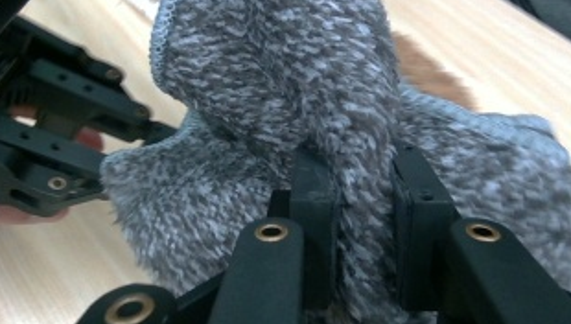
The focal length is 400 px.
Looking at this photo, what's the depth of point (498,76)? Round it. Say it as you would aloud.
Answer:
thirty-two centimetres
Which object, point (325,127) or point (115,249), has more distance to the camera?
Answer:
point (115,249)
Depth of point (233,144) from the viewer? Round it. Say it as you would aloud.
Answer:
twelve centimetres
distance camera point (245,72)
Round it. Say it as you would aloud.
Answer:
ten centimetres
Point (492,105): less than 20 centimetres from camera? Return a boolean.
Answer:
false
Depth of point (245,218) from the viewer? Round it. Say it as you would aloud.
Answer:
ten centimetres
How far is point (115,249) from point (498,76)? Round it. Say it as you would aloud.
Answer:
thirty-one centimetres
